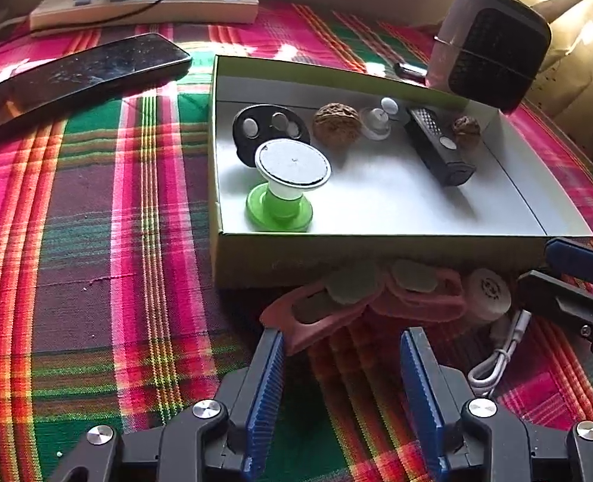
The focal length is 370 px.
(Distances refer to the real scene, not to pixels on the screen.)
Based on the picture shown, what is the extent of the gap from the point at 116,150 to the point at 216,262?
0.360 ft

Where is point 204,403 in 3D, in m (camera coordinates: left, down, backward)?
(0.023, 0.039, -0.081)

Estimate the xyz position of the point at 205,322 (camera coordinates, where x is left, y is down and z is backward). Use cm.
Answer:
(3.6, 3.2, -14.1)

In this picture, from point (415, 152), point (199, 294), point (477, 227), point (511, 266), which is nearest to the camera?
point (199, 294)

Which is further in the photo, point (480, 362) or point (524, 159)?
point (524, 159)

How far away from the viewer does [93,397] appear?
0.110m

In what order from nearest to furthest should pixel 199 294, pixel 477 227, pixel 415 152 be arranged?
pixel 199 294
pixel 477 227
pixel 415 152

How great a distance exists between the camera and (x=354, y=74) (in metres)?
0.233

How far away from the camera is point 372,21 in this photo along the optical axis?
0.486m

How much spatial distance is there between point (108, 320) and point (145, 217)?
0.178 feet

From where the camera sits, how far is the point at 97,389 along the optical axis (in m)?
0.113

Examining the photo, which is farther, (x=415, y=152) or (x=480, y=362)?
(x=415, y=152)

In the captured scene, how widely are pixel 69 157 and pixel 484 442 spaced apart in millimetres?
224

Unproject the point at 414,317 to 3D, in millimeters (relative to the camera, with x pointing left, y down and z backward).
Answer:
(-49, 32, -145)

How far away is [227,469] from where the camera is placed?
0.066 m

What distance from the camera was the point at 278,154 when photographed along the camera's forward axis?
0.159 metres

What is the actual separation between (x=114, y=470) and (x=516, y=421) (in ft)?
0.290

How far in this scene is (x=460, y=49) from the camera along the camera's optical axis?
0.922 ft

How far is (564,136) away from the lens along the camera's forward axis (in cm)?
41.6

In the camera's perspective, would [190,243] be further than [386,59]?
No

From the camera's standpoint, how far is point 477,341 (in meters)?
0.162

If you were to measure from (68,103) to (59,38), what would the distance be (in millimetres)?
160

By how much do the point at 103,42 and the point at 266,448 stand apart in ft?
1.160
